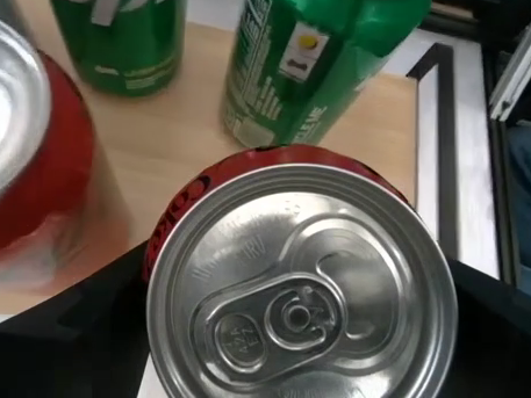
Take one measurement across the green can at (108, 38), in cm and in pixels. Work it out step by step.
Actual span ~ 5.7 cm
Edges: (64, 38), (183, 38)
Span in pixels = 183 - 64 = 119 px
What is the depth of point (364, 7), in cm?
11.8
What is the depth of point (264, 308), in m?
0.071
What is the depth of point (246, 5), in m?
0.142
